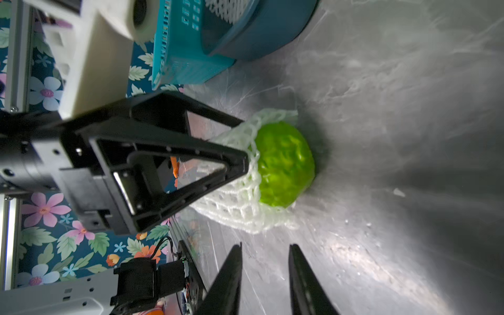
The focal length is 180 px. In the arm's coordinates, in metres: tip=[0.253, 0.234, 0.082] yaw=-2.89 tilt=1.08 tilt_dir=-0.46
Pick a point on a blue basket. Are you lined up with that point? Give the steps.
Blue basket: pixel (182, 64)
Where the gripper would land if lowered straight down: (341, 232)
Offset right in the image: about -0.189 m
Offset up in the image: about 0.200 m
Image right, in the arm's axes = (cos(yaw), sin(yaw)) = (cos(-2.89), sin(-2.89)) = (-0.969, -0.249)
Image up, in the arm's axes = (-sin(yaw), cos(yaw)) = (0.249, -0.969)
Move = offset right * image right + offset up * image up = -0.189 * (-0.969, -0.249) + 0.200 * (0.249, -0.969) = (0.233, -0.147) m
Target = tip + move = (0.253, 0.234) + (0.233, -0.147) = (0.486, 0.087) m
Length of the move = sqrt(0.233^2 + (-0.147)^2) = 0.275 m
Lined up (within 0.02 m)? 0.275 >= 0.02, so no
